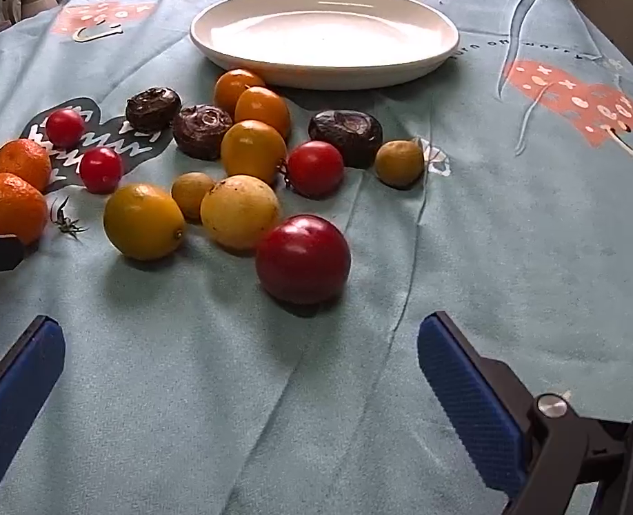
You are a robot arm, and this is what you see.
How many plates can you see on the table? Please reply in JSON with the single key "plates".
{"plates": 1}
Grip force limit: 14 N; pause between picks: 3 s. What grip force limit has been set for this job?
14 N
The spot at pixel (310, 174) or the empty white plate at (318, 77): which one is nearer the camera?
spot at pixel (310, 174)
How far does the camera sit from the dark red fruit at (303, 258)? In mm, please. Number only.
170
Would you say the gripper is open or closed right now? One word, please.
Open
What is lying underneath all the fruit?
A blue-green patterned cloth
